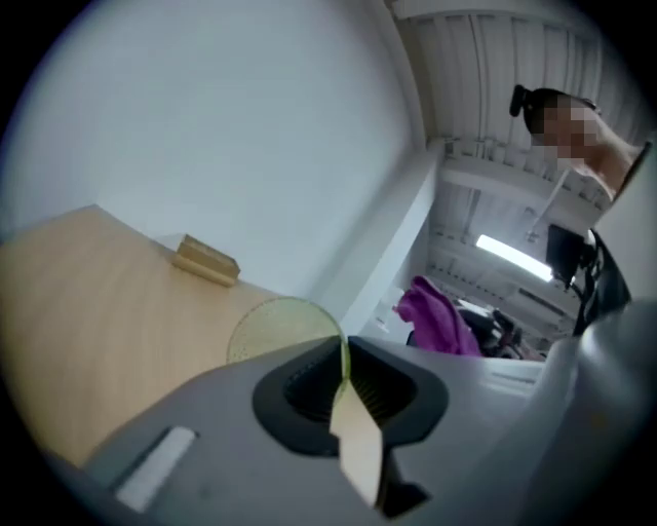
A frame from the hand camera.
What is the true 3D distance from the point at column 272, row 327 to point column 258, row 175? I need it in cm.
62.1 centimetres.
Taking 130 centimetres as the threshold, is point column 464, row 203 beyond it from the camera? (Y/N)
Y.
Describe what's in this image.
A fisheye view past a grey and black gripper shows a light wood table with a small wooden block and a round translucent yellowish item, with a white wall, a person with a blurred face and something purple in the background.
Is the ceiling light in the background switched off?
No, the ceiling light is on.
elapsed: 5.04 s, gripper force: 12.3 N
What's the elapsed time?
The elapsed time is 5.04 s.
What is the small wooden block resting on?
It's resting on the light wood tabletop, near the wall.
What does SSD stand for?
Solid-state drive
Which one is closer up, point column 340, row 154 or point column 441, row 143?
Point column 340, row 154.
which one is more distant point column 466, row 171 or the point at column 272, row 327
Point column 466, row 171.
